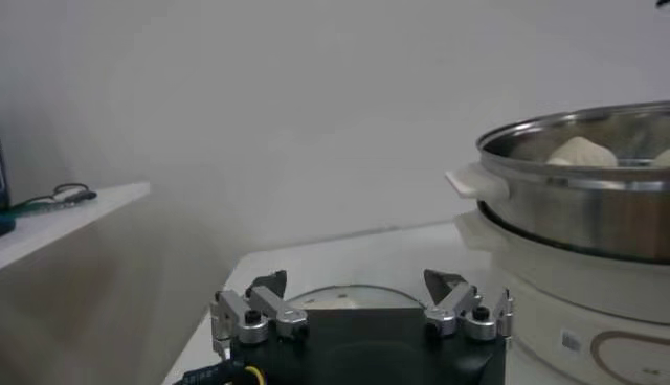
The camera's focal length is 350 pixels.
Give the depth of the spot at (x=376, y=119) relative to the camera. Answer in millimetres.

Approx. 677 millimetres

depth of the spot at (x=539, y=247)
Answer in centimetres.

Approx. 30.5 centimetres

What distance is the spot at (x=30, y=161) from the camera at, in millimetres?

Approx. 717 millimetres

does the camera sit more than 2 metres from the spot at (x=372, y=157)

No

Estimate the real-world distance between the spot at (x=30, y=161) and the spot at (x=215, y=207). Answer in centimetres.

Approx. 39.4 centimetres

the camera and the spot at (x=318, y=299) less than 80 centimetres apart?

Yes

